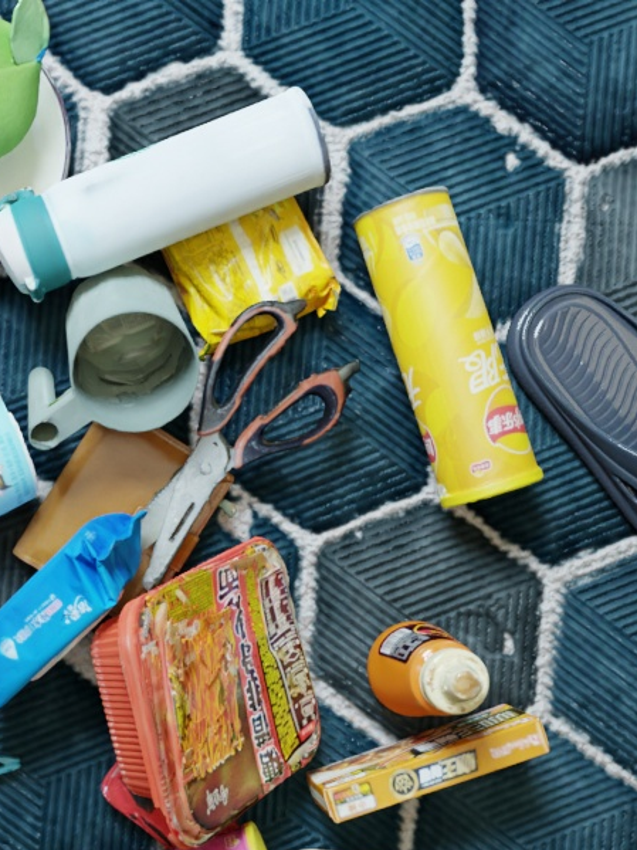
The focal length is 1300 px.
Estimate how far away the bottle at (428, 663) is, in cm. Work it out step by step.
Edges: (366, 668), (487, 669)
Actual size parallel to the image plane ~ 8.0 cm
Size in the image = sqrt((487 - 366)**2 + (669 - 668)**2) = 121 px
Depth = focal length * actual size / size in the image = 1300 * 8.0 / 121 = 86.0 cm
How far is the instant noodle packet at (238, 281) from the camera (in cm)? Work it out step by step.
Edges: (183, 303), (322, 248)
Actual size parallel to the image plane ~ 10.5 cm
Size in the image = sqrt((322 - 183)**2 + (303 - 248)**2) = 149 px
Depth = focal length * actual size / size in the image = 1300 * 10.5 / 149 = 91.6 cm
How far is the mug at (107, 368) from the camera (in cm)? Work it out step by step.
Edges: (123, 265), (123, 432)
Actual size parallel to the image plane ~ 11.2 cm
Size in the image = 432 - 265 = 167 px
Depth = focal length * actual size / size in the image = 1300 * 11.2 / 167 = 87.2 cm
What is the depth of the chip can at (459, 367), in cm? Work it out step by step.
Edges: (396, 199), (495, 497)
Actual size parallel to the image plane ~ 21.8 cm
Size in the image = sqrt((495 - 396)**2 + (497 - 199)**2) = 314 px
Depth = focal length * actual size / size in the image = 1300 * 21.8 / 314 = 90.3 cm
